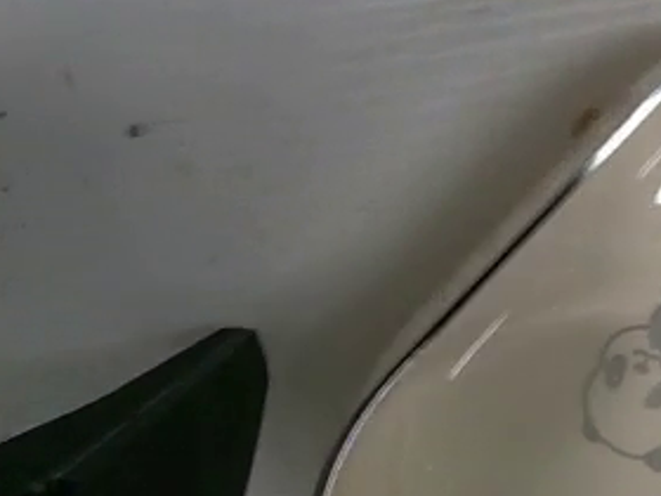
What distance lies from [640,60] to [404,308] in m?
0.057

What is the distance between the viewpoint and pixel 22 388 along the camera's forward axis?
15.8 centimetres

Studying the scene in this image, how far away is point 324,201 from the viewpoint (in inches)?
5.91

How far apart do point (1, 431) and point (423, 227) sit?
0.247 ft

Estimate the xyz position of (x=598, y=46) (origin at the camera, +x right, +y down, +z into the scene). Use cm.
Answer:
(4.3, -3.3, 14.4)

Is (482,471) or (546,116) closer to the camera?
(546,116)

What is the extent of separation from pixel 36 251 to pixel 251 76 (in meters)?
0.042

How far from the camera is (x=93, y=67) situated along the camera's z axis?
0.139m

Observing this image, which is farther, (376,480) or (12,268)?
(376,480)

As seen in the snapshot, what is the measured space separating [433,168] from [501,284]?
0.98 inches

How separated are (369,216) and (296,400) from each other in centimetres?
3.6

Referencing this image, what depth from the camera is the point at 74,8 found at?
136mm

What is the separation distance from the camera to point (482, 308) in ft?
0.524

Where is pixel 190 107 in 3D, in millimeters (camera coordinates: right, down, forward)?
(-20, -21, 143)

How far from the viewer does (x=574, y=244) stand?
0.514ft

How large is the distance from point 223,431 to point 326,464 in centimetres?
3.6

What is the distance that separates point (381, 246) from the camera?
0.154 m

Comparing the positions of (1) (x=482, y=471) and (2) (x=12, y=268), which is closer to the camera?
(2) (x=12, y=268)

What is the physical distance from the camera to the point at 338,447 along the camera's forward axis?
0.164m

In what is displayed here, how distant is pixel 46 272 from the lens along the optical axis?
0.151 m

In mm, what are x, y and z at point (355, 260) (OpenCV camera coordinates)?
(4, 2, 154)
